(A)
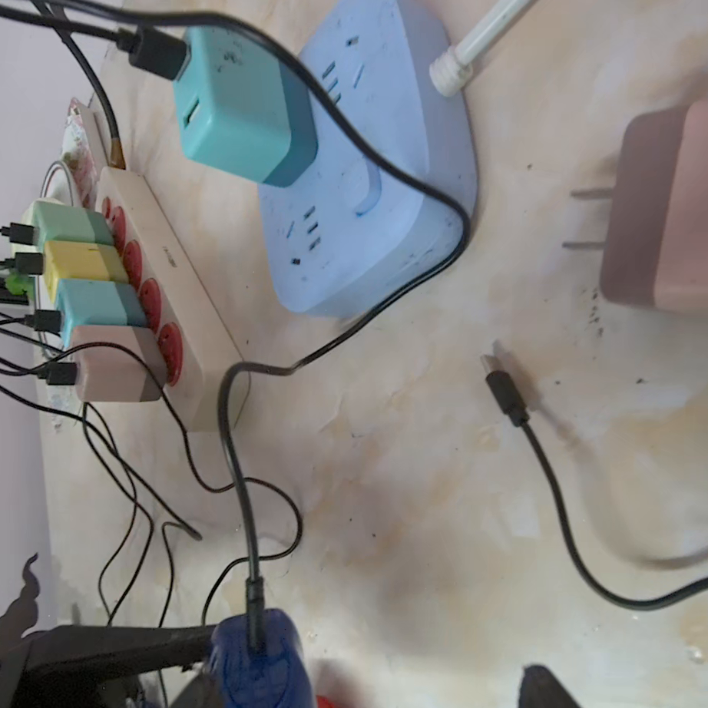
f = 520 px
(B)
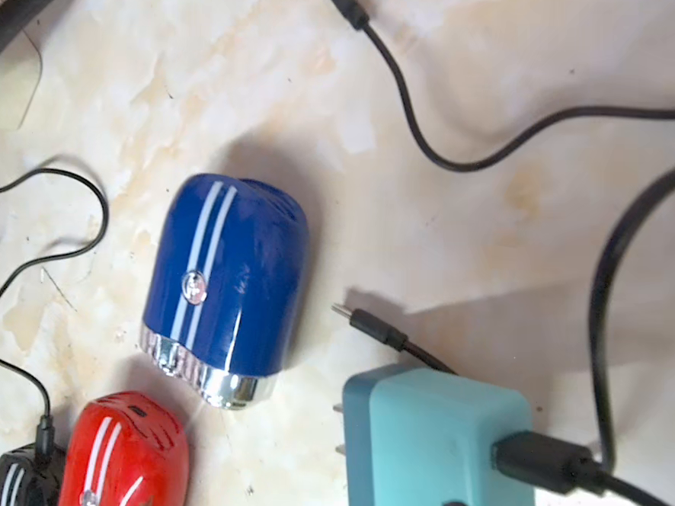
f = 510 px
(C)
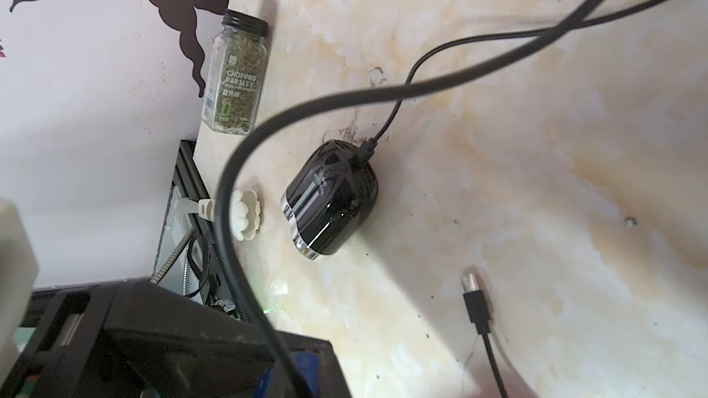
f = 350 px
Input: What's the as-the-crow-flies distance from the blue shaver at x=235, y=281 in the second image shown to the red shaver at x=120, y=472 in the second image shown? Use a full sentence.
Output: The actual distance between the blue shaver at x=235, y=281 in the second image shown and the red shaver at x=120, y=472 in the second image shown is close to 9.2 centimetres.
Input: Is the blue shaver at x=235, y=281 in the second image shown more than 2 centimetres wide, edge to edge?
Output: Yes.
